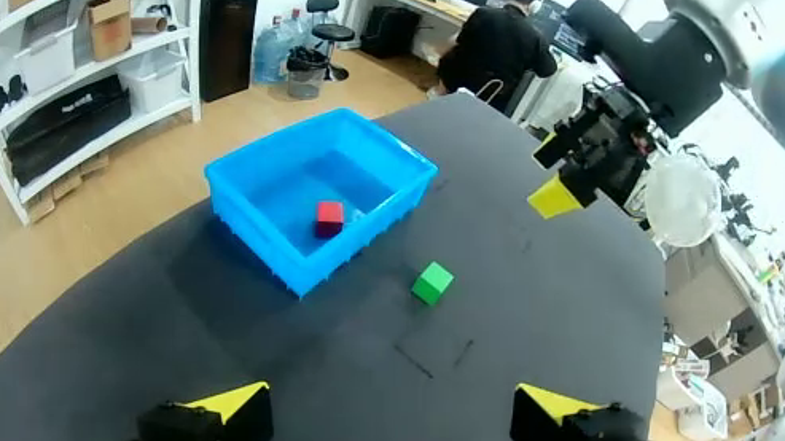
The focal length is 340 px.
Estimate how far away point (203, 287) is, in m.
0.30
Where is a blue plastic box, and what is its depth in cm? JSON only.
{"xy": [255, 220], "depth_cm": 28.4}
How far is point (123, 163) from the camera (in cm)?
119.8
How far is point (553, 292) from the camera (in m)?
0.44
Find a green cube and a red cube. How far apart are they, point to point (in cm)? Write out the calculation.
Green cube: pixel (432, 282), depth ≈ 35.3 cm
Red cube: pixel (331, 215), depth ≈ 36.0 cm
Gap in the image plane ≈ 13.0 cm
Depth gap = 36.0 - 35.3 = 0.7 cm
Distance = √(gap in the image plane² + depth gap²) = √(13.0² + 0.7²) = 13.0 cm
